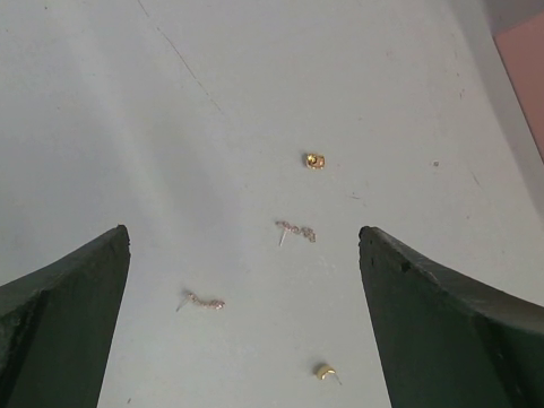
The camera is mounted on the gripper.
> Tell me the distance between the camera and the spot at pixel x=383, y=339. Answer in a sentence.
Along the camera's viewing axis, the spot at pixel x=383, y=339 is 5.0 inches out.
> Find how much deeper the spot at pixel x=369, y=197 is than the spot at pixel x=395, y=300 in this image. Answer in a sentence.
Seen from the camera, the spot at pixel x=369, y=197 lies further off than the spot at pixel x=395, y=300 by about 7.5 inches.
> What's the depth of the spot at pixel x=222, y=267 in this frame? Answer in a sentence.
From where the picture was taken, the spot at pixel x=222, y=267 is about 10.9 inches away.
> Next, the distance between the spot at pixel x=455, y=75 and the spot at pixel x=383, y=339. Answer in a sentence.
The 3D distance between the spot at pixel x=455, y=75 and the spot at pixel x=383, y=339 comes to 10.5 inches.
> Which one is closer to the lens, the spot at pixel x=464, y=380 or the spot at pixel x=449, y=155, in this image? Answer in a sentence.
When the spot at pixel x=464, y=380 and the spot at pixel x=449, y=155 are compared by distance to the camera, the closer is the spot at pixel x=464, y=380.
